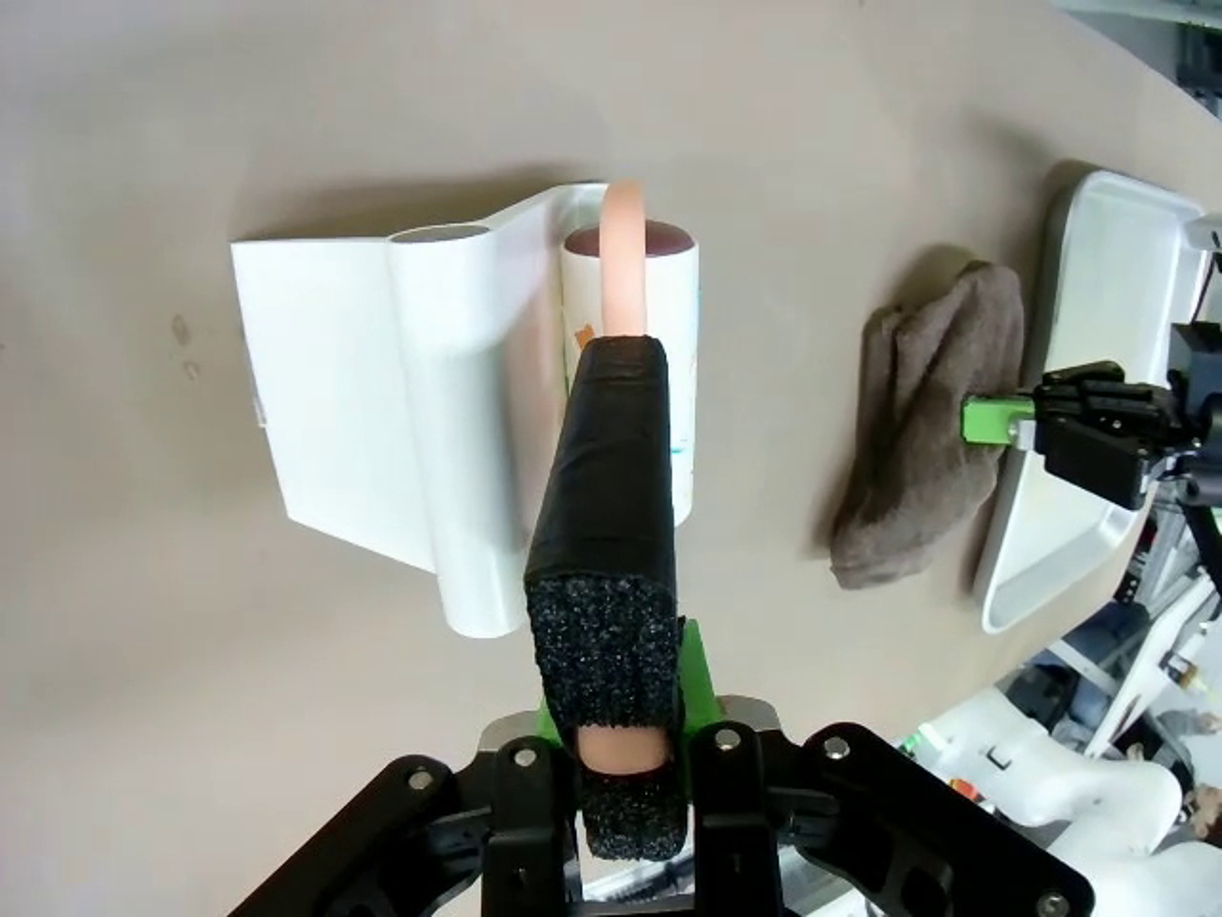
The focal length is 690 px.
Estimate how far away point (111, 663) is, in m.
0.222
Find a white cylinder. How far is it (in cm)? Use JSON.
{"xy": [443, 276], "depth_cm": 13.5}
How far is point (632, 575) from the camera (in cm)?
8.8
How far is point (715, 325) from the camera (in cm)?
28.3
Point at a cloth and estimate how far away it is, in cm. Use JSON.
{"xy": [944, 352], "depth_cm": 31.4}
